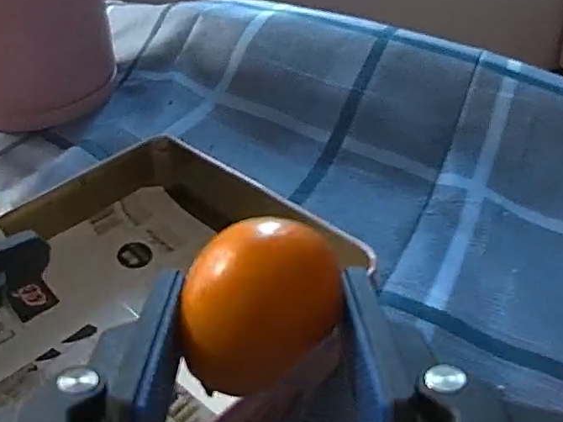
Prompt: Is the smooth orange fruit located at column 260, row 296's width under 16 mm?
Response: no

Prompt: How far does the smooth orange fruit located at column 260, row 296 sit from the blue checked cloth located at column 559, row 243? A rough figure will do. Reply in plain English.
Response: The distance is about 254 mm.

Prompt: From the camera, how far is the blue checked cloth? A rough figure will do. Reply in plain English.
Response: The camera is 270 mm from the blue checked cloth.

